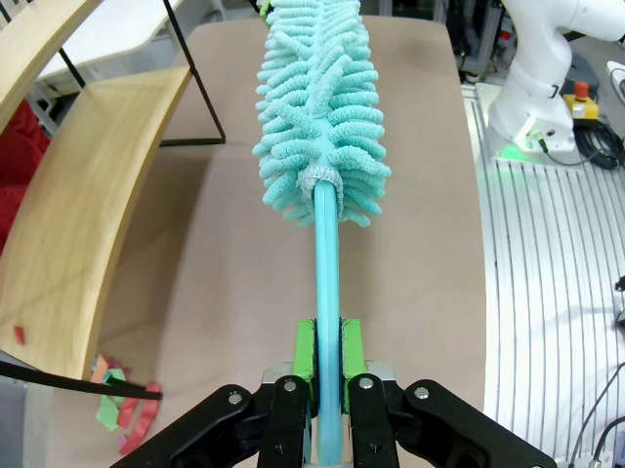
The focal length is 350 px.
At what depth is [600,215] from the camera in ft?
1.908

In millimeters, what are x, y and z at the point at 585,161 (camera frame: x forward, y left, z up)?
(635, -615, 182)

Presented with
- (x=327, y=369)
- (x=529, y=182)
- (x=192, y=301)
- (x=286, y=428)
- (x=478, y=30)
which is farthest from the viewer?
(x=478, y=30)

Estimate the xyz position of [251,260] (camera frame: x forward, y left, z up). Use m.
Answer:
(0.459, 0.087, -0.026)

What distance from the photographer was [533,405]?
45.7 centimetres

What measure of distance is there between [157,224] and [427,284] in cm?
39.3

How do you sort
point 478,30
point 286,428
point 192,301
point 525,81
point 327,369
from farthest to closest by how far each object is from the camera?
point 478,30
point 525,81
point 192,301
point 327,369
point 286,428

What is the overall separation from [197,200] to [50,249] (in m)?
0.239

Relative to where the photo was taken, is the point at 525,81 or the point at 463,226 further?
the point at 525,81

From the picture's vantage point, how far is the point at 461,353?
385mm

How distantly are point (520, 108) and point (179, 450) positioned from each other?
0.747 m

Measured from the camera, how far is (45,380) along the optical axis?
0.203 meters

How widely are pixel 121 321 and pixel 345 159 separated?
17.10 inches

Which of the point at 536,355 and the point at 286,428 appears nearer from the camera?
the point at 286,428

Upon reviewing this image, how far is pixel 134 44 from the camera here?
75.7 cm

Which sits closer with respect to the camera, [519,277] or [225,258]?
[225,258]

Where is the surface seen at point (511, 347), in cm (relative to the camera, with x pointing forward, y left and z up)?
(50.4, -31.8, -17.6)

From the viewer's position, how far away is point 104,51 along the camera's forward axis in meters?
0.774

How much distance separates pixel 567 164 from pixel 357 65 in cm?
70.9

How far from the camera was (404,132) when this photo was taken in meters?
0.528

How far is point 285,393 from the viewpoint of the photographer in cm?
10.0

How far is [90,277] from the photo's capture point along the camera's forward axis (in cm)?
29.1

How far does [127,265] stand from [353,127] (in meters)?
0.447
